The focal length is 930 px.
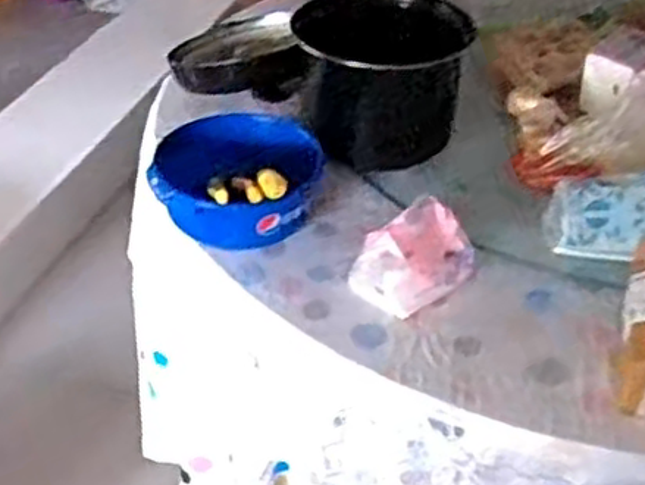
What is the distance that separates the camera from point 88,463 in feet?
5.237

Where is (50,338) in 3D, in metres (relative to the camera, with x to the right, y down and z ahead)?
(-0.523, 0.185, 1.792)

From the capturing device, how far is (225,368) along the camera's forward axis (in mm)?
1121

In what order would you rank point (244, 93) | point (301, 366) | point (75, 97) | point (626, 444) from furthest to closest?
point (75, 97) → point (244, 93) → point (301, 366) → point (626, 444)

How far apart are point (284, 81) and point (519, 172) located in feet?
1.174

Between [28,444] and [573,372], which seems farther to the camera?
[28,444]

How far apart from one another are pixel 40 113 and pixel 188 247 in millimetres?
1682

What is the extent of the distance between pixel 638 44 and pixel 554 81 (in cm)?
12.7

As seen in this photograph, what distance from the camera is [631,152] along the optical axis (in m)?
1.161

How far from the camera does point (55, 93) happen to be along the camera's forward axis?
2.767m

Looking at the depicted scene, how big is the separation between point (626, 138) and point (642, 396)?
0.389 m

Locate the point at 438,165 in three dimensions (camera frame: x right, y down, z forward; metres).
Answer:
(0.146, -0.098, 1.181)

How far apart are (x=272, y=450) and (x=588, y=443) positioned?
404 mm

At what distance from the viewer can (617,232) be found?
1.037 meters

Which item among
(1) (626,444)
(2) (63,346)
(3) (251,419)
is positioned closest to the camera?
(1) (626,444)

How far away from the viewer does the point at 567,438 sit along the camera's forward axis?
895 mm

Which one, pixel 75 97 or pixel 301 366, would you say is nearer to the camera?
pixel 301 366

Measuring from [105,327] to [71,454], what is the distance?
0.272 meters

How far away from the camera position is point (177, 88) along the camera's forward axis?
133.7 centimetres

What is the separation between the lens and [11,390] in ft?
5.616

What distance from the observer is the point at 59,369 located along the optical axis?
1741 millimetres

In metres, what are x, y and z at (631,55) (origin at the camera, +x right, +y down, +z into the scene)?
(0.407, -0.248, 1.236)
